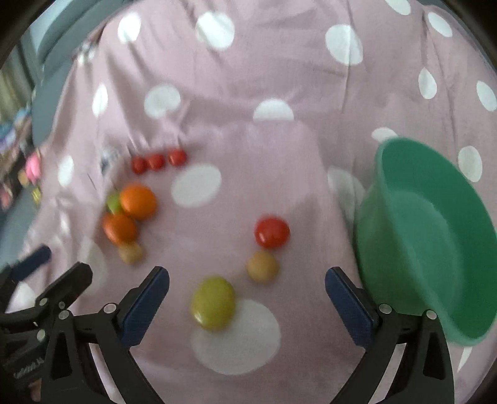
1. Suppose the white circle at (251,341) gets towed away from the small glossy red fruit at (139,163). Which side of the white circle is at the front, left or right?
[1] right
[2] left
1
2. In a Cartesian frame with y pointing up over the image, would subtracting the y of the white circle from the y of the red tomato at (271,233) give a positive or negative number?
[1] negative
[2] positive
2
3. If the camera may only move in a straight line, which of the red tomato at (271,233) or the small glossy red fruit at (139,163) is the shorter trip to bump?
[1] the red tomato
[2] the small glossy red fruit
1
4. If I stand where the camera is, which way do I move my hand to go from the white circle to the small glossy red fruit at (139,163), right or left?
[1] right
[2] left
2
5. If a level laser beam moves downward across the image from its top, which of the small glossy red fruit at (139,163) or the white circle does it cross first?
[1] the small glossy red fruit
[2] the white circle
1
